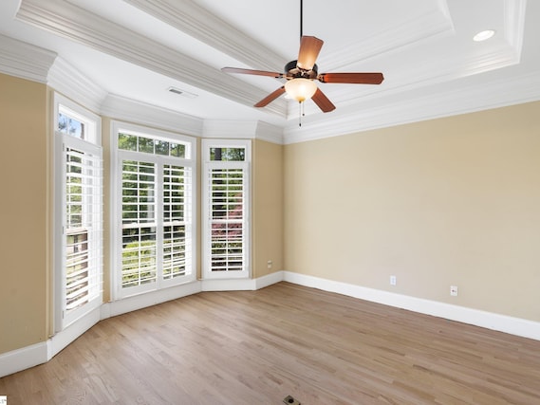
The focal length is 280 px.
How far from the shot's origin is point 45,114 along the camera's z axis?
8.68 ft

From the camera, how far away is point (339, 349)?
9.06 ft

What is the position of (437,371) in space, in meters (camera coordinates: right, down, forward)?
(1.47, 1.47, 2.36)

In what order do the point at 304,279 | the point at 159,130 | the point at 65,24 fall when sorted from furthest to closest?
the point at 304,279
the point at 159,130
the point at 65,24

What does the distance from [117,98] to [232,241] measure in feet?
8.33

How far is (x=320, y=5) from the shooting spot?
2394 mm

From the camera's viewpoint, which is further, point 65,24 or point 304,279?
point 304,279

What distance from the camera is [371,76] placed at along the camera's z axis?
1892 millimetres

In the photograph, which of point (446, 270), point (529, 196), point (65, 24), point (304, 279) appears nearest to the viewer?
point (65, 24)

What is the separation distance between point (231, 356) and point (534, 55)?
3.97 metres

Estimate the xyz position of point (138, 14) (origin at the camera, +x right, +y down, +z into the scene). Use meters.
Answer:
(-1.04, -1.49, 2.26)

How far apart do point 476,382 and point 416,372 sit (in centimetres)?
45

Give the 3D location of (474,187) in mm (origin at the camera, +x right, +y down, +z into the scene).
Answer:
(2444, -180, 3209)

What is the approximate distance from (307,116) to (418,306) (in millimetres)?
3114

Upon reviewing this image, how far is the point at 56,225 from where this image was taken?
2.76 metres

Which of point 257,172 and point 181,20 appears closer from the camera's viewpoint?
point 181,20

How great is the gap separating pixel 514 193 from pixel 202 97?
12.4 feet

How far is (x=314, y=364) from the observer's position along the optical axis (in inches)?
98.9

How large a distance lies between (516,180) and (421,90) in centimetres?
145

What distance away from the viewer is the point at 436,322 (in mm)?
3320

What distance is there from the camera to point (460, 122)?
3306 millimetres

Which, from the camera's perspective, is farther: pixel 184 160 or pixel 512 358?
pixel 184 160

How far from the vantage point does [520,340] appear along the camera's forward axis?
111 inches
